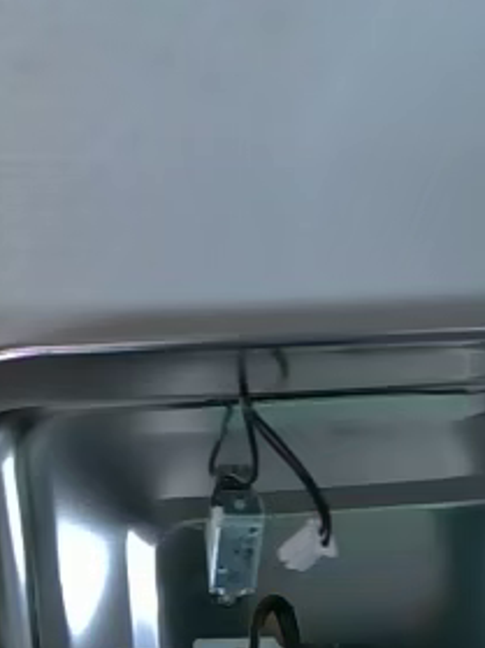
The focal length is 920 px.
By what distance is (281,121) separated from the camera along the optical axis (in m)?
0.184

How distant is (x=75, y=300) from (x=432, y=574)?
0.365ft

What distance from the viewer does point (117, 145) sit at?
0.183 m

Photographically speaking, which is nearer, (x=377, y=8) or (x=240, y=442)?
(x=377, y=8)

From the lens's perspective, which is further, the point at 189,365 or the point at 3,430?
the point at 3,430

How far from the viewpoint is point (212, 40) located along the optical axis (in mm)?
176

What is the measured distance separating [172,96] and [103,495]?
9.2 cm

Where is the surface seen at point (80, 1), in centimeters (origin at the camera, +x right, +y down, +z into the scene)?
(-3.1, -6.2, 17.2)

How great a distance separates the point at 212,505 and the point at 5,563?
0.048 meters

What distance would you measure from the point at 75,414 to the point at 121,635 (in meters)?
0.061

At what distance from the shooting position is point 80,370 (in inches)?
6.61

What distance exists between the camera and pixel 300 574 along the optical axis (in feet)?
0.739

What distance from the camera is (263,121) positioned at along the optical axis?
0.602ft

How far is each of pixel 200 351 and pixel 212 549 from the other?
0.060 meters

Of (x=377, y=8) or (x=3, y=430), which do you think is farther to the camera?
(x=3, y=430)

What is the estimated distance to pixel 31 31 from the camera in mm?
173

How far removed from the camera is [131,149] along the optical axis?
0.184 meters

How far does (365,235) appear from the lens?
19.4 cm

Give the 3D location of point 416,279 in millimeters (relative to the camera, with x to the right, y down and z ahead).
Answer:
(38, -10, 199)

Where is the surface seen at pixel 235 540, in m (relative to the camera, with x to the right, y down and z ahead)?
(-0.001, 0.048, 0.207)
